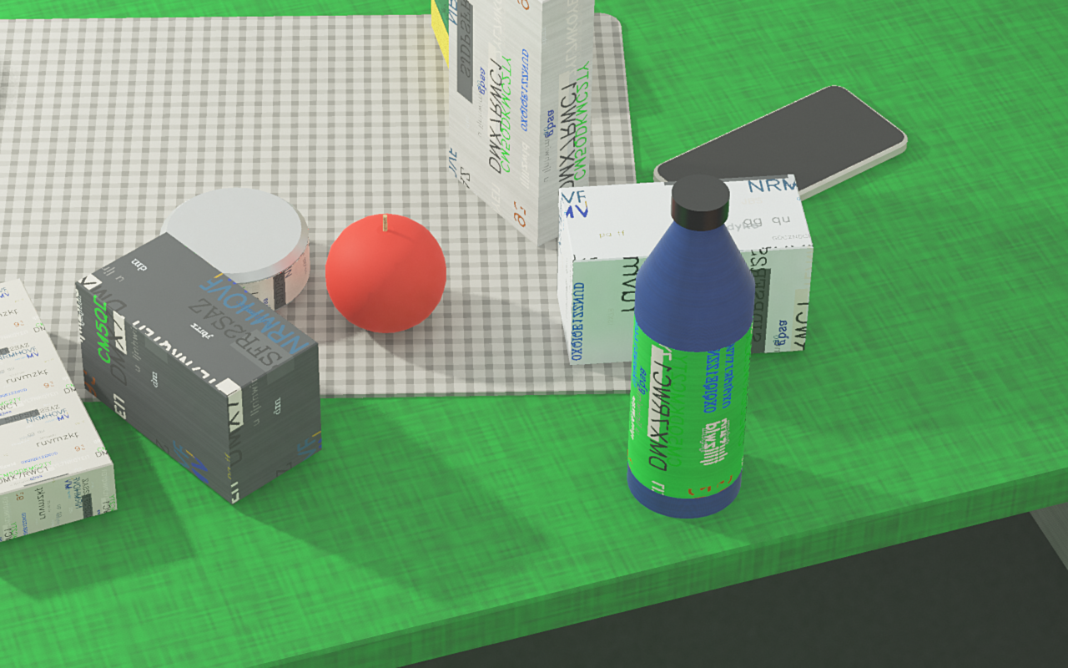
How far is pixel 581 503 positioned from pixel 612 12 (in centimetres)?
44.9

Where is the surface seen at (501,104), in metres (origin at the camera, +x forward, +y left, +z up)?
(2.063, 0.019, 0.132)

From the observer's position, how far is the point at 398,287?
2.00 m

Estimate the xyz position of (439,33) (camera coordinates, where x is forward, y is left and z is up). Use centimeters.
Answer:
(223.4, 5.9, 18.7)

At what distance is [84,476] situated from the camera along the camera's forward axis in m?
1.90

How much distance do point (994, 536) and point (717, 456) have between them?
3.088ft

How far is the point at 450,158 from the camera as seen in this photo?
7.015ft

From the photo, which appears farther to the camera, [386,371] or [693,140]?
[693,140]

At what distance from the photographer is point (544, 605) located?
1.89 meters

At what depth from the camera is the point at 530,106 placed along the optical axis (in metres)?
2.04

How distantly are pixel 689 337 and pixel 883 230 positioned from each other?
0.31 metres

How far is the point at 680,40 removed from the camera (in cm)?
225.6

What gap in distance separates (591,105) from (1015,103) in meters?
0.26

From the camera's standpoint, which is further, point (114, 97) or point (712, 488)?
point (114, 97)

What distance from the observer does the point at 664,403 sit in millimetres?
1880

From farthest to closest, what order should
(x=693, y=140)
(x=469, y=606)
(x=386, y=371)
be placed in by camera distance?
(x=693, y=140), (x=386, y=371), (x=469, y=606)

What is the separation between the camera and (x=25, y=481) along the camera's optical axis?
6.203ft

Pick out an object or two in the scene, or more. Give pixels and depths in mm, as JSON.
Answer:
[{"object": "box", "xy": [199, 366], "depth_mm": 1894}, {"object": "can", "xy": [247, 240], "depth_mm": 2042}]
